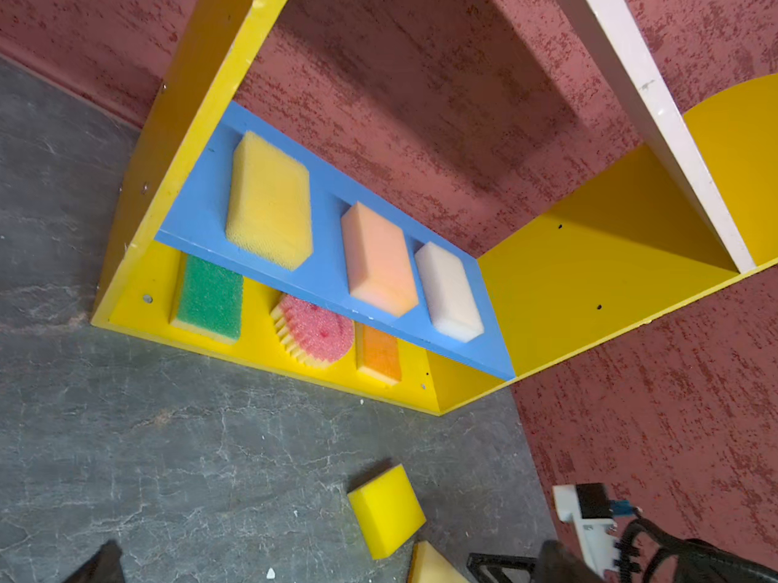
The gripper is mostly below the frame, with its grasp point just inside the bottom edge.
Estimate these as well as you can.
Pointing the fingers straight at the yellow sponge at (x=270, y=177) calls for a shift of 0.05 m to the left and 0.04 m up.
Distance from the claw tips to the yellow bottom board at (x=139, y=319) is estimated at 0.36 m.
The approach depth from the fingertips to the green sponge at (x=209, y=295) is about 0.35 m.
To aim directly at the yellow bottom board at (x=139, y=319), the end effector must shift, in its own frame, down.
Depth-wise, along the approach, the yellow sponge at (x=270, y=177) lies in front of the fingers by 0.32 m.
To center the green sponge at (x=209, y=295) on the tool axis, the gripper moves 0.12 m to the left and 0.08 m down.
